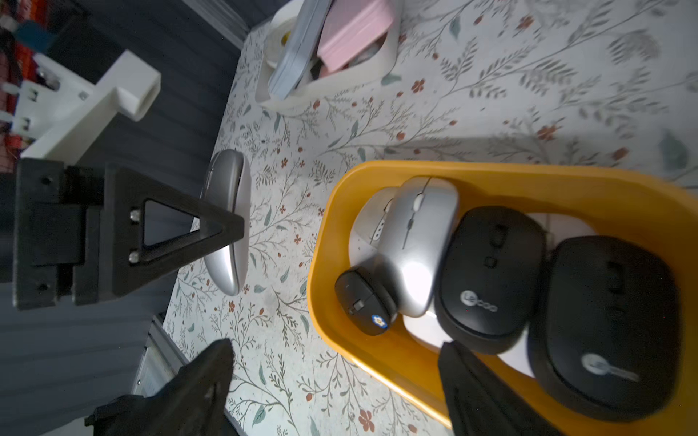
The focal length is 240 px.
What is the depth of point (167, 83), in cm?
56.2
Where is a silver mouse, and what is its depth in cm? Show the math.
Position in the image: (422, 211)
Opposite edges: (382, 234), (443, 253)
Size in pixels = √((443 - 382)² + (253 - 234)²) = 64 px
Actual size ≈ 5.4 cm
Depth = focal length · actual size / size in pixels = 240 · 5.4 / 64 = 20.2 cm
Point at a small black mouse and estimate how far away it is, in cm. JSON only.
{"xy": [369, 306], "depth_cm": 19.4}
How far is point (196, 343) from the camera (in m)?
0.463
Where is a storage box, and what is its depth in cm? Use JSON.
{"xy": [398, 360], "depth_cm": 20.7}
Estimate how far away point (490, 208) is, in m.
0.187
